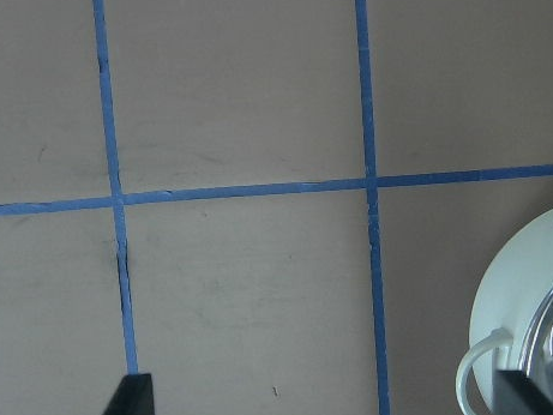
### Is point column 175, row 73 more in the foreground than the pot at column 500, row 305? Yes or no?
No

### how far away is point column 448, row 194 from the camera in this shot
About 50.4 centimeters

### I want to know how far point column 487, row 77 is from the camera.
About 48.9 centimeters

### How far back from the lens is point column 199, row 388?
About 54.5 centimeters

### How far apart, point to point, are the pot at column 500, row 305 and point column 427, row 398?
About 14.6 centimeters

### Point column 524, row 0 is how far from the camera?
About 47.8 centimeters

